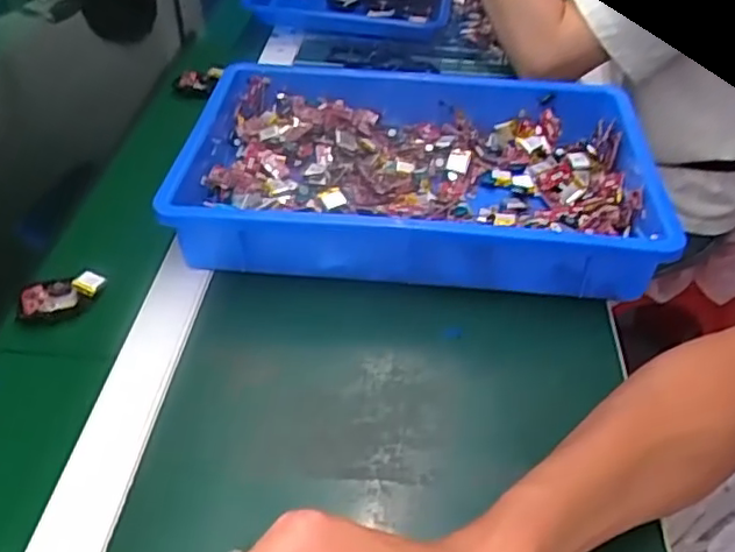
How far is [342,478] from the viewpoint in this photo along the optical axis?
0.418 m

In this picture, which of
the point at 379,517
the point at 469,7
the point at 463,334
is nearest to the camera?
the point at 379,517

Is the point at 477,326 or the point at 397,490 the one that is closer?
the point at 397,490

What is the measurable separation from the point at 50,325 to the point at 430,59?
0.539 metres

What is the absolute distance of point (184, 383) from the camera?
1.499ft

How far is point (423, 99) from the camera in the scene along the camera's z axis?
67.2 cm

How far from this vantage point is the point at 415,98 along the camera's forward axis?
26.50 inches

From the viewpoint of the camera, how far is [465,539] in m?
0.315

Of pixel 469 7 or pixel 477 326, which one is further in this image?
pixel 469 7

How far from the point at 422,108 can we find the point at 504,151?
0.086 metres

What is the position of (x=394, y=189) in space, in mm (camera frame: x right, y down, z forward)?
(22, -71, 591)

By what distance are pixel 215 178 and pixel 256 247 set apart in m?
0.100

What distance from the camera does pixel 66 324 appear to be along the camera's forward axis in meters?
0.511

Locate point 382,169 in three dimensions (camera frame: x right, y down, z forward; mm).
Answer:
(13, -94, 640)

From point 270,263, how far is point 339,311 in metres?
0.062

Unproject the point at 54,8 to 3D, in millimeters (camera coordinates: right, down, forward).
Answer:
(-422, -360, 975)

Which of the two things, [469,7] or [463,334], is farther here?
[469,7]

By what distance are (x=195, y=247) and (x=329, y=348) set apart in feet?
0.404

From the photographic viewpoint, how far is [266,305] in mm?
534

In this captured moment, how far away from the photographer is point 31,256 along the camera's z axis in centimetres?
127.8

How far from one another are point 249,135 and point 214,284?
0.179m

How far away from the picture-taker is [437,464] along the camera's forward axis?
0.427 metres

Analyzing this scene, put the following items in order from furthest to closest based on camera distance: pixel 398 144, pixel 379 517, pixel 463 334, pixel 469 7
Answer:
pixel 469 7 > pixel 398 144 > pixel 463 334 > pixel 379 517
